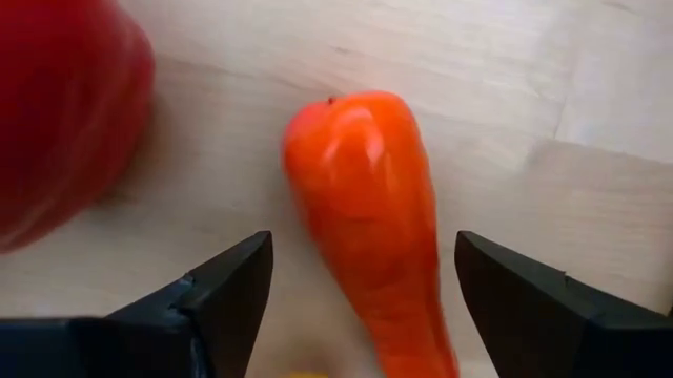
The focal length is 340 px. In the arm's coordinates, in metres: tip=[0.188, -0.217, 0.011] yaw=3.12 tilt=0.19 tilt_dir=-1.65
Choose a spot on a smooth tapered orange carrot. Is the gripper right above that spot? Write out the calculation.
Smooth tapered orange carrot: pixel (362, 214)
Going straight down, the gripper lands at: (368, 248)
Error right in the image ≈ -0.003 m
Error up in the image ≈ 0.012 m
Image right, in the arm's axes = (cos(yaw), sin(yaw)) = (cos(3.12), sin(3.12)) = (-1.000, 0.022)
Image up, in the arm's axes = (-sin(yaw), cos(yaw)) = (-0.022, -1.000)
Move = error right · image right + error up · image up = -0.003 · (-1.000, 0.022) + 0.012 · (-0.022, -1.000) = (0.003, -0.012) m
New position = tip + move = (0.188, -0.217) + (0.003, -0.012) = (0.191, -0.229) m
Distance to move = √(0.003² + (-0.012)²) = 0.012 m
Lined up (within 0.02 m)? 0.012 < 0.02, so yes
